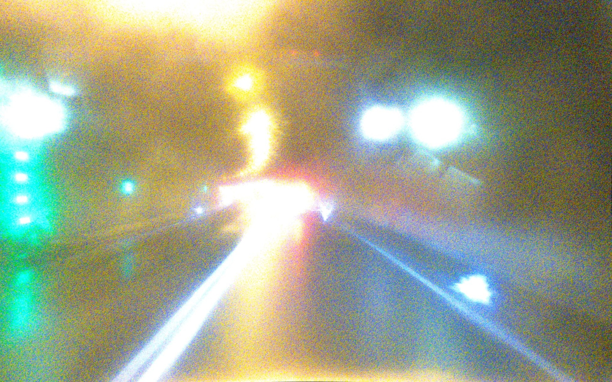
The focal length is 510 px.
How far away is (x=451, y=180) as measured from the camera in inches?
519

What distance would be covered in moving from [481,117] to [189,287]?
6.84 m

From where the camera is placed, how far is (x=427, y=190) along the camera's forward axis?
1487 centimetres

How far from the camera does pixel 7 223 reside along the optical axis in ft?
37.6

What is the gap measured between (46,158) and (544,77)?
11775mm

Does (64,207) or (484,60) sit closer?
(484,60)

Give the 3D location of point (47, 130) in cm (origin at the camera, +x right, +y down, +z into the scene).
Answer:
(-690, -142, 1349)

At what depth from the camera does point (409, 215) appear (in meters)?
17.5

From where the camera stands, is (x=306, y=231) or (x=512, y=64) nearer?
(x=512, y=64)

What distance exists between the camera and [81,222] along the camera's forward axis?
51.5ft

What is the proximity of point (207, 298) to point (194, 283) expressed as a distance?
11.5 inches

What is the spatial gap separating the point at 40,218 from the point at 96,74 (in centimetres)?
444

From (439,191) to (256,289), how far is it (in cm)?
723

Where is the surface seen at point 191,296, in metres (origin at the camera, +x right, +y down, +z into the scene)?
(-1.70, 1.47, 7.31)

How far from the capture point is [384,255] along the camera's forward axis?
40.2ft

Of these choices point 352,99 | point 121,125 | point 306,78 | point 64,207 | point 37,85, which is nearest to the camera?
point 352,99

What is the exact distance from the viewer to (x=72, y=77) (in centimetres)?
1396

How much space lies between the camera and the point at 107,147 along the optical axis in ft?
59.4

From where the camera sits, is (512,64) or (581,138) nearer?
(581,138)

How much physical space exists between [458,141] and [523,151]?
3290 mm

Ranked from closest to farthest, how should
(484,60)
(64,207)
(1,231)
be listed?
(484,60) → (1,231) → (64,207)

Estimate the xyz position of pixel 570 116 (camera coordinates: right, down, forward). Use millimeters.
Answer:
(3772, -990, 7478)

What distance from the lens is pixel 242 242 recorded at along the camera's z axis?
574 inches
